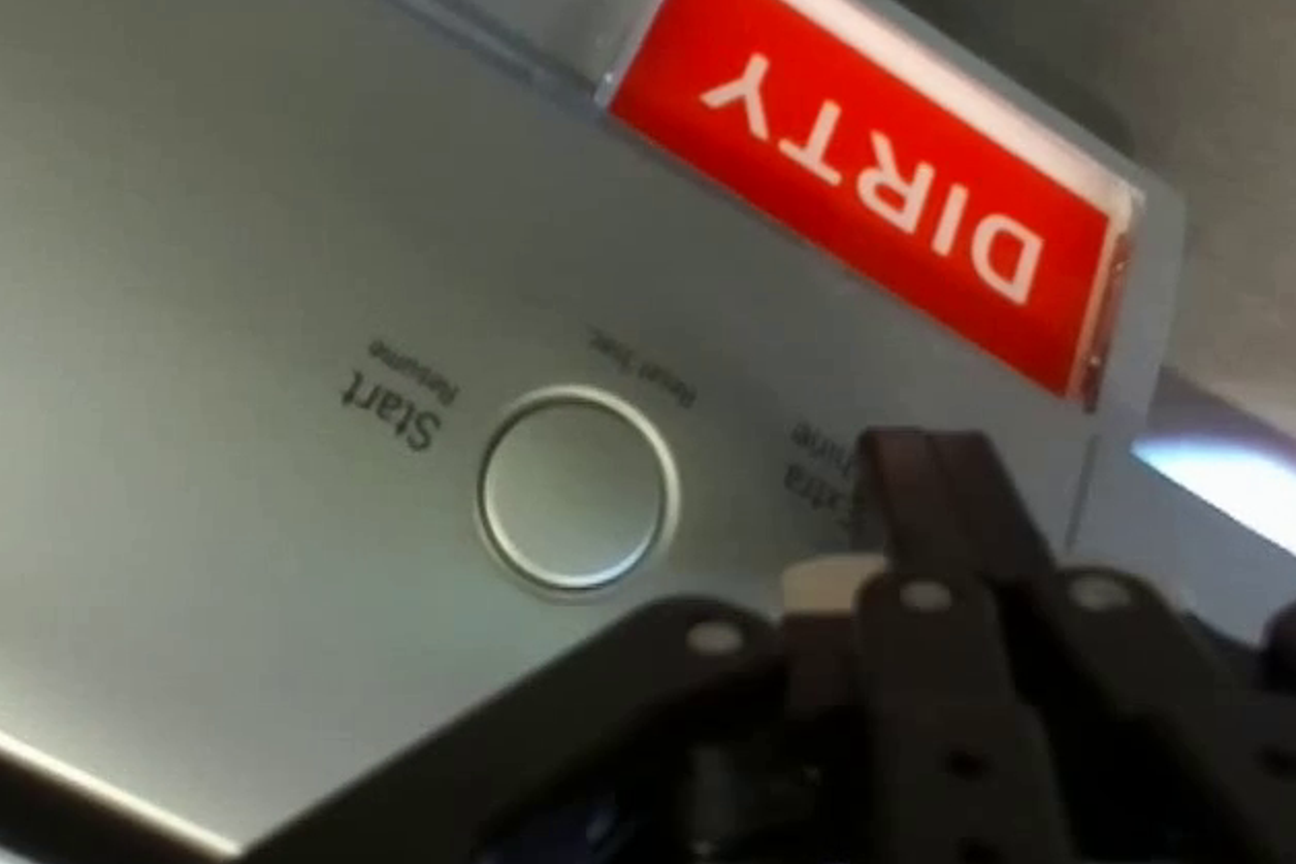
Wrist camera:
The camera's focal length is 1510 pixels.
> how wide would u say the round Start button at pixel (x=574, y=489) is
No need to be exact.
roughly 23 mm
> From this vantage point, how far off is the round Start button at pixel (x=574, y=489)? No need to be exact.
roughly 166 mm
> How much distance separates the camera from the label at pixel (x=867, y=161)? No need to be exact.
roughly 210 mm
